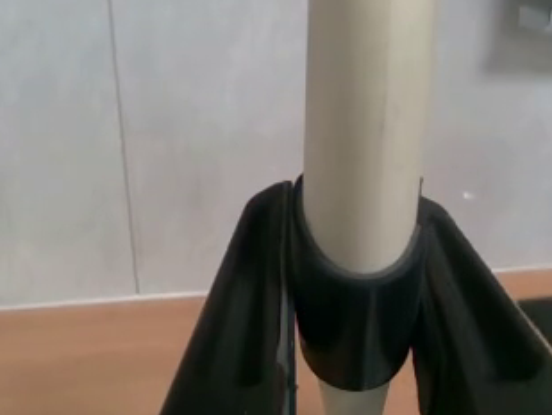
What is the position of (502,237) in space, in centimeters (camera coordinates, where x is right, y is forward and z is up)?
(35.7, 89.8, -4.7)

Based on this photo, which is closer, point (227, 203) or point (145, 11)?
point (145, 11)

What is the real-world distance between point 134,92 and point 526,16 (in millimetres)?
451

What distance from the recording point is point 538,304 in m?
0.81

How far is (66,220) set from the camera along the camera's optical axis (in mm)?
726

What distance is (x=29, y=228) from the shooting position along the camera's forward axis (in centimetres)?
72.1

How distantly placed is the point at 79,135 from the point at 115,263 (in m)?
0.18

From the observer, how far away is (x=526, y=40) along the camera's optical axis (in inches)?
28.79

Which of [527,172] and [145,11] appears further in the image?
[527,172]

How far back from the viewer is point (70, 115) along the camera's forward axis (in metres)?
0.66

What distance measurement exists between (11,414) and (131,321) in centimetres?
18.0

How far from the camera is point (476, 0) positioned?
69.1 centimetres

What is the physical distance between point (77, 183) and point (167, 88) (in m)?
0.16

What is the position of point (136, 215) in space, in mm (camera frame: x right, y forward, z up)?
(-176, 743, -11)

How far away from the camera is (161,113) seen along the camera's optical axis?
2.235 feet

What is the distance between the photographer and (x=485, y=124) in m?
0.78

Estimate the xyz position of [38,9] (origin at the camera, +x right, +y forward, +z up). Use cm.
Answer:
(-23.9, 60.3, 19.8)

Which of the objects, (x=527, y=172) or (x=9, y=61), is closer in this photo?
(x=9, y=61)

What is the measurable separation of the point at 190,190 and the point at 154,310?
0.16 metres

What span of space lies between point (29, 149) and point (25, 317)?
8.00 inches

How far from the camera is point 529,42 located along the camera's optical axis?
0.73m
